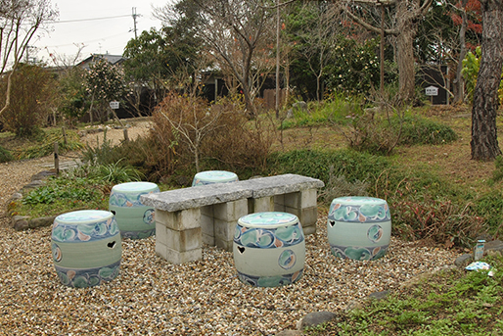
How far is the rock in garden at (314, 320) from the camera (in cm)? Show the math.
Endpoints: (297, 325), (335, 314)
Physical size ≈ 21.7 cm
Size in pixels = √((335 - 297)² + (325 - 314)²) = 40 px
Focal length ≈ 520 px
Depth = focal length · physical size / size in pixels = 520 · 21.7 / 40 = 282.1 cm
